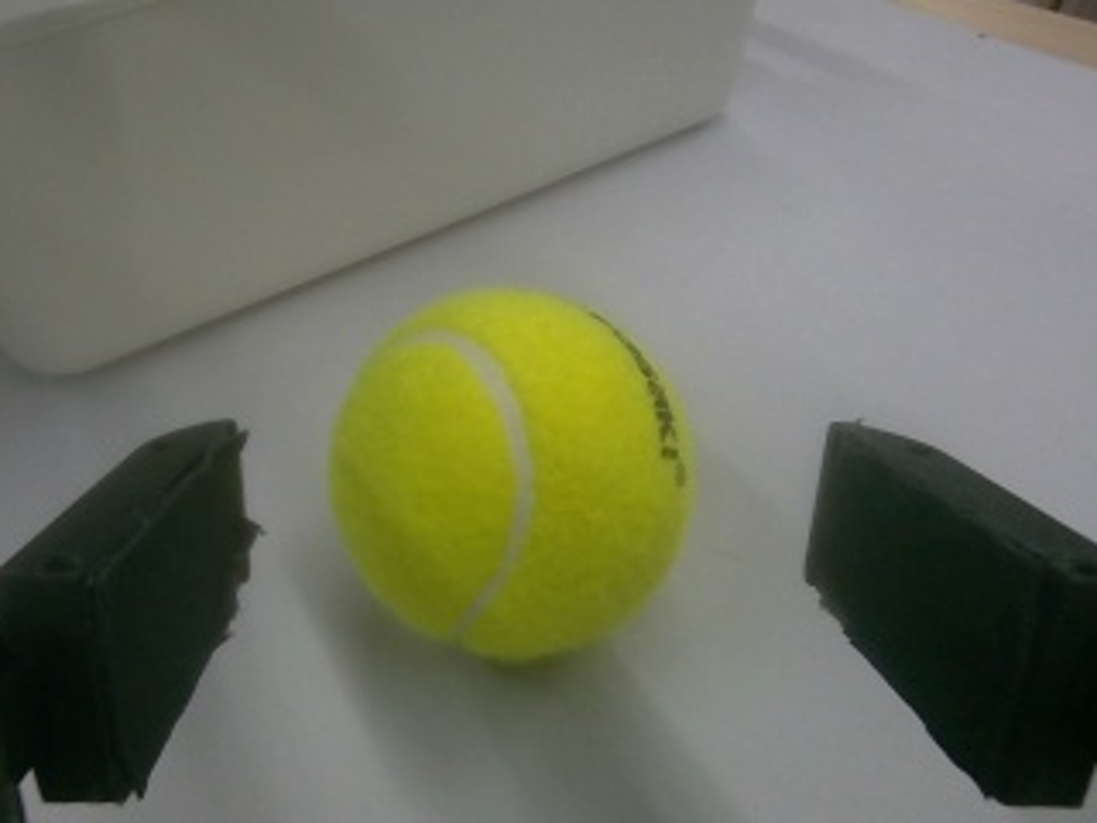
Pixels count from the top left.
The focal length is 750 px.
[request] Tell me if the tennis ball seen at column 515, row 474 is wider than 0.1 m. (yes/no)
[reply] No
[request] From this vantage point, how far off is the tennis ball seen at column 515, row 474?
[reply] 10.9 cm
